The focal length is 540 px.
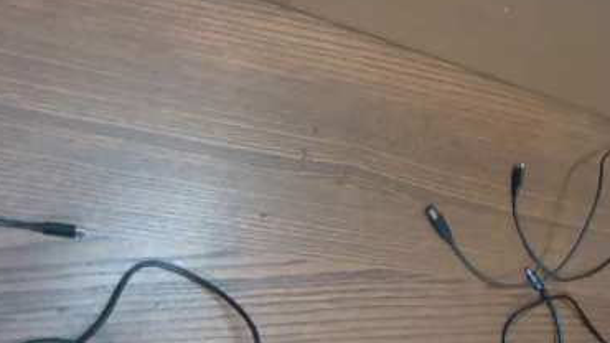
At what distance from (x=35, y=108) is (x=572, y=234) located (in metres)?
0.62

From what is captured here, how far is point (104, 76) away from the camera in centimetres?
47.2

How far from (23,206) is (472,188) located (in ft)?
1.49

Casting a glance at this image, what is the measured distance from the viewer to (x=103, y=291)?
43.0 cm

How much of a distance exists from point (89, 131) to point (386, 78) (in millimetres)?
314

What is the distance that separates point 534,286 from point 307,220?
0.31 m

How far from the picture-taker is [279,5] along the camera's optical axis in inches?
22.17

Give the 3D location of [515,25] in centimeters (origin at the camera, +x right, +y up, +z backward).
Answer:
(22.3, 15.4, -56.3)

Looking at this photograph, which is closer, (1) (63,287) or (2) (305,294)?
(1) (63,287)

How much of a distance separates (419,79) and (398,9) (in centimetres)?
9.7

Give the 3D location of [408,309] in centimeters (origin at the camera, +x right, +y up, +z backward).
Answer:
(10.7, -14.2, -54.4)

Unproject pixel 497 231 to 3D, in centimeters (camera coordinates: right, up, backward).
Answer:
(22.7, -7.1, -61.8)

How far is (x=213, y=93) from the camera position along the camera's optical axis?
51.0 cm

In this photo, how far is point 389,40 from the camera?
1.999ft

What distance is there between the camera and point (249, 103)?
1.716 feet

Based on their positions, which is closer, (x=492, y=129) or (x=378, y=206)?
(x=378, y=206)

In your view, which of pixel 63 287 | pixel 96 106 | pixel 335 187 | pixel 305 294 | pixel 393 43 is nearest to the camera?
pixel 63 287

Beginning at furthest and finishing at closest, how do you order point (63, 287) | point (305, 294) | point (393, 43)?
point (393, 43), point (305, 294), point (63, 287)

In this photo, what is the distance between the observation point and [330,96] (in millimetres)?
563

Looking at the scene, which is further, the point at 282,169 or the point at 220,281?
the point at 282,169

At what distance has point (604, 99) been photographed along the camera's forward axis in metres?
0.70

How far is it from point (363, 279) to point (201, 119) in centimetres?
21.9

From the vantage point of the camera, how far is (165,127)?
1.585 ft
